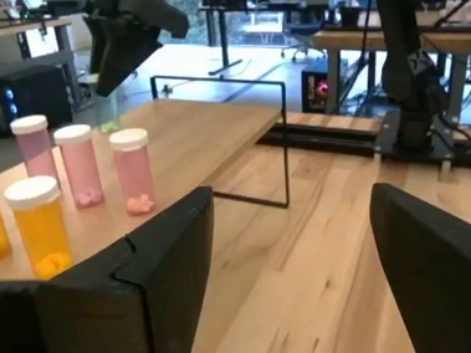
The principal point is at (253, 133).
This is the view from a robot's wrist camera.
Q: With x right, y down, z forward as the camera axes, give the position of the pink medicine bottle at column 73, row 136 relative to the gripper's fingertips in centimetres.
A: (-14.5, -1.7, 19.2)
